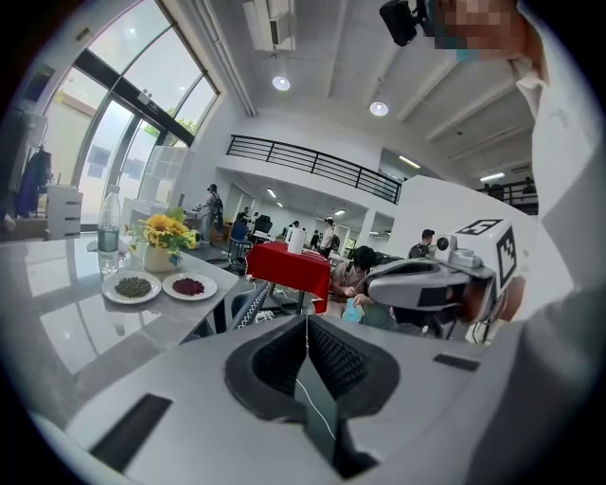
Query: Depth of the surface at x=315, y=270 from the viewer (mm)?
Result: around 1253mm
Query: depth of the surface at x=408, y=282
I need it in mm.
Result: around 116mm
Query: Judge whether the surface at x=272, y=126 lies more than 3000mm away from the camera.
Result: yes
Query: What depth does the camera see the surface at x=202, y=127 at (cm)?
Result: around 286.9cm
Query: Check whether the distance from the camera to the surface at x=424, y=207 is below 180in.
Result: yes
